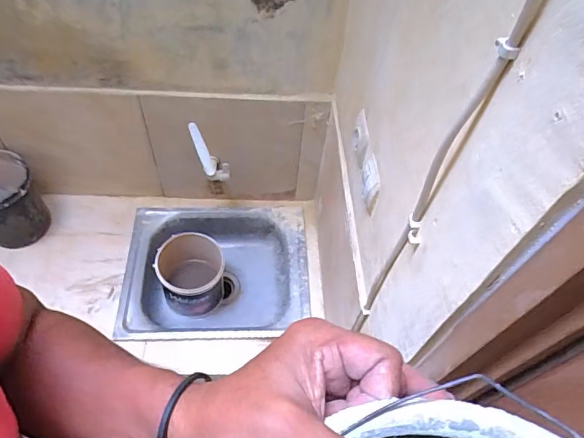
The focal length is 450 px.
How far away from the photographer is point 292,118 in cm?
110.1

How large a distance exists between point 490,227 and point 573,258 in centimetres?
8.1

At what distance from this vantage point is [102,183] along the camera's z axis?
128.1 cm

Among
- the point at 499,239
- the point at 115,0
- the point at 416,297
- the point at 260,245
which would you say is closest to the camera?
the point at 499,239

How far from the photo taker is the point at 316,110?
1081mm

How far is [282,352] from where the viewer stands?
9.65 inches

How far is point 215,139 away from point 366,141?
0.53 m

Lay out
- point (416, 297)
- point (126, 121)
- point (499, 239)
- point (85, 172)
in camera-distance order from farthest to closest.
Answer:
point (85, 172), point (126, 121), point (416, 297), point (499, 239)

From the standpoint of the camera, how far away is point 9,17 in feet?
2.83

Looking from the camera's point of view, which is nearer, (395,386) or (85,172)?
(395,386)

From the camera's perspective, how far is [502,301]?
38.1 centimetres

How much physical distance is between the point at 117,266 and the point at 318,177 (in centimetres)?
62.3

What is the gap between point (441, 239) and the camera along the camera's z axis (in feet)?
1.57

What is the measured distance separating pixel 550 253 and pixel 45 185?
1316 millimetres

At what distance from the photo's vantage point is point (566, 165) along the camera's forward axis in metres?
0.29

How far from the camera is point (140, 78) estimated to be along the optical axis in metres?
1.00

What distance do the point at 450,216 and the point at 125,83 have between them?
32.90 inches

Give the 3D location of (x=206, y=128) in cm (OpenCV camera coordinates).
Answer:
(-22.1, -23.2, 114.3)

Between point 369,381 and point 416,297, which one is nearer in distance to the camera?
point 369,381

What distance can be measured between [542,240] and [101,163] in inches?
44.94

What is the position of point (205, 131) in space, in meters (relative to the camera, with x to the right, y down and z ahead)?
(-0.224, -0.227, 1.150)

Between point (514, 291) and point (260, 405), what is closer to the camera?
point (260, 405)

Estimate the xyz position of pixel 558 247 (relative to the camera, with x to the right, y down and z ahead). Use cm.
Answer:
(18.7, 2.0, 31.5)
